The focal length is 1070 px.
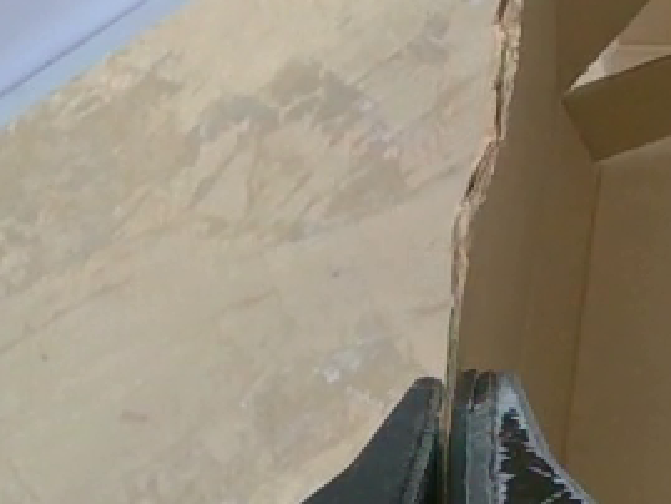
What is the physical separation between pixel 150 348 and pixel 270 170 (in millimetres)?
97

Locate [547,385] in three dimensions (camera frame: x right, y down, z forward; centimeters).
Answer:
(8.2, 5.1, 40.4)

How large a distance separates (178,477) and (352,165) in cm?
15.6

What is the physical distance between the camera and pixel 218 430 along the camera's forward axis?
0.47 metres

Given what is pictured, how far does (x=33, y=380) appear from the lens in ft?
1.66

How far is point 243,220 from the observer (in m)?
0.51

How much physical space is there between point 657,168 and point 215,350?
207 mm

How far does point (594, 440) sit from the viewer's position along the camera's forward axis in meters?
0.41

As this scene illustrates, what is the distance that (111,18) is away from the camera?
60.2 centimetres

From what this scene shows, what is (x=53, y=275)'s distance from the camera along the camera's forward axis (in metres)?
0.53

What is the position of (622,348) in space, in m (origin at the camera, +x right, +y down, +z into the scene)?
(0.115, 0.038, 0.417)

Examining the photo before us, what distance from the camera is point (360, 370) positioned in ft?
1.50

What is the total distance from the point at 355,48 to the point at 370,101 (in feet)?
0.11

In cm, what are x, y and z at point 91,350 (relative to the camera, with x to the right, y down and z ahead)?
(-10.5, 4.3, 50.5)

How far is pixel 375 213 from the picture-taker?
0.49m

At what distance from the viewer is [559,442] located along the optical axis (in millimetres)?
407
